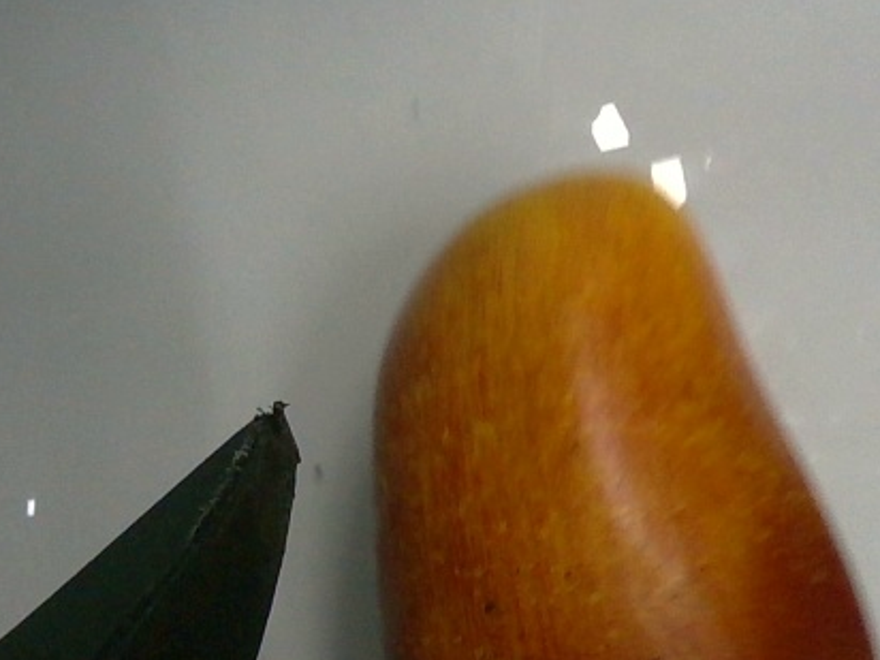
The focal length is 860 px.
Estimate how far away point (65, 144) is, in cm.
17.2
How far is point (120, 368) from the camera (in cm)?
15.6
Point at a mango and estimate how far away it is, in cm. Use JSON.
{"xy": [611, 494], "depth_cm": 10.1}
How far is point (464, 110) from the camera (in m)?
0.183
